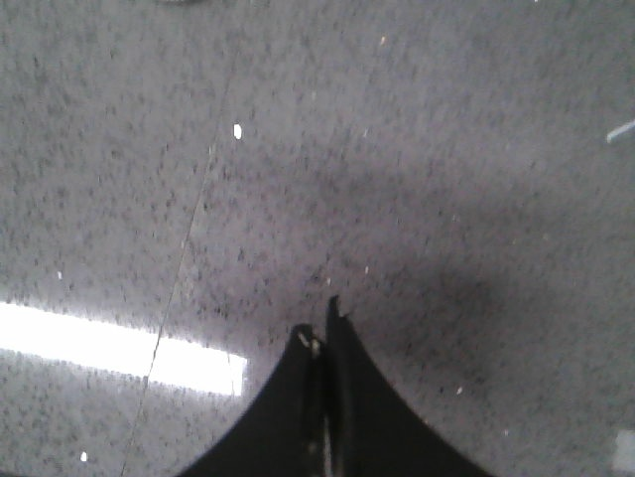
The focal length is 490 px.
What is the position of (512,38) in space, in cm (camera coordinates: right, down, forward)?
(13.7, -13.0, 34.0)

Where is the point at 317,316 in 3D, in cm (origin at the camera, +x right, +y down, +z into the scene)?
(0.2, 5.5, 30.2)

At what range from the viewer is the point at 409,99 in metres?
0.326

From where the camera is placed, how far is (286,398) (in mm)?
81

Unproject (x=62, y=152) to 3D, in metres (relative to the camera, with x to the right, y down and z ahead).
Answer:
(-0.152, -0.045, 0.298)

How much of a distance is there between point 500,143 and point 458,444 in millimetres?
194

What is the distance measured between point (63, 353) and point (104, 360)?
2.3 centimetres

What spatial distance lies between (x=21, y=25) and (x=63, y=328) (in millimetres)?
187

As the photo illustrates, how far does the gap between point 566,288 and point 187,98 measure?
27.2cm

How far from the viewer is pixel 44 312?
0.286 m

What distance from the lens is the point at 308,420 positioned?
0.247ft

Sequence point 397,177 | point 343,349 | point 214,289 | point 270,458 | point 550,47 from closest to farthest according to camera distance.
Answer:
point 270,458, point 343,349, point 214,289, point 397,177, point 550,47

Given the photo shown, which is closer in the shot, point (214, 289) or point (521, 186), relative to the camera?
point (214, 289)

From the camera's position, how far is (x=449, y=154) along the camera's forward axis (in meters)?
0.324

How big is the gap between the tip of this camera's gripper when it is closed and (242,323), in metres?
0.188

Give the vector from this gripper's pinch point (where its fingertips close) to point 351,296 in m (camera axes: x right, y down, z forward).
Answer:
(0.020, 0.011, 0.188)

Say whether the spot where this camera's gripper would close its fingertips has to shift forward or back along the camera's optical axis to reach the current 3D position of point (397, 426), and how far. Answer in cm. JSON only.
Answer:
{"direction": "back", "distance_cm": 4.4}

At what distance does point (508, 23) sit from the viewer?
0.342m

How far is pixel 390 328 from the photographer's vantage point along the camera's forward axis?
30.5 cm

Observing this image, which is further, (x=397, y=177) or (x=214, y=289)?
(x=397, y=177)

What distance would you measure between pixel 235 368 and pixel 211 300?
4.3 centimetres

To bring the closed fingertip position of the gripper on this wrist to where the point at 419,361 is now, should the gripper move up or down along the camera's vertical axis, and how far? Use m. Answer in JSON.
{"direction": "down", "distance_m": 0.051}

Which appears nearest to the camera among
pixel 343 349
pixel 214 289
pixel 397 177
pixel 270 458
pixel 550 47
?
pixel 270 458

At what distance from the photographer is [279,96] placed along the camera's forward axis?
1.041ft

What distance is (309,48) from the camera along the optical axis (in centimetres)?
32.4

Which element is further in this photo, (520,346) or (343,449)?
(520,346)

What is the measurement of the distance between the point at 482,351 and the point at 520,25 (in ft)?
0.733
